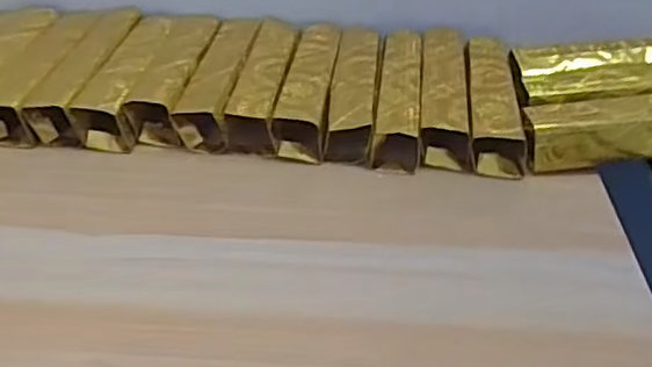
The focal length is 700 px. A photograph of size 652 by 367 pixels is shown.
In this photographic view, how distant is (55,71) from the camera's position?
43.6 cm

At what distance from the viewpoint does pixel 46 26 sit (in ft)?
1.59

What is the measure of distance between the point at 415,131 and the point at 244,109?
9.9 centimetres

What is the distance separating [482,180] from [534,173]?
31 mm

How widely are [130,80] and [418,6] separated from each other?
0.78 meters

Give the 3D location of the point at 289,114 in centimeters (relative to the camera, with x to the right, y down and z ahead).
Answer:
(-2.1, -3.9, 39.9)

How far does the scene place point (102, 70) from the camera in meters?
0.44

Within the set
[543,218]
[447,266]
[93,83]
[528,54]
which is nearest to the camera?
[447,266]

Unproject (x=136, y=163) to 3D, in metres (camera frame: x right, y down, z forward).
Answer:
(-0.112, -0.012, 0.413)

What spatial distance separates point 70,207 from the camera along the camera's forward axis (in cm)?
40.0

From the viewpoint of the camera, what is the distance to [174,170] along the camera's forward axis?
412 mm

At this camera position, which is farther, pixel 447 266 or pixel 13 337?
pixel 447 266

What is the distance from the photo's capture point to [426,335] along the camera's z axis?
0.31 metres

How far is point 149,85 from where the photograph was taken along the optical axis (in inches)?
16.55

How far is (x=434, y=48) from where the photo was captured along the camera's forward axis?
1.559 feet

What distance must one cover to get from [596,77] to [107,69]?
0.31 metres

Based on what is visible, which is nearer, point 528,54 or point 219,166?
point 219,166

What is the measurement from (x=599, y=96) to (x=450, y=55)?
9.9cm

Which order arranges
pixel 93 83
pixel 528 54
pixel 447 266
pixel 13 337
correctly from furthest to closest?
pixel 528 54
pixel 93 83
pixel 447 266
pixel 13 337

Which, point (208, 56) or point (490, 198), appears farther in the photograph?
point (208, 56)

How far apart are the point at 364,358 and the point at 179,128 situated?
0.605ft

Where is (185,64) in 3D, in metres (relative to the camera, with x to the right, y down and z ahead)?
(-0.090, -0.076, 0.444)

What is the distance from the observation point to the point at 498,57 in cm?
46.5
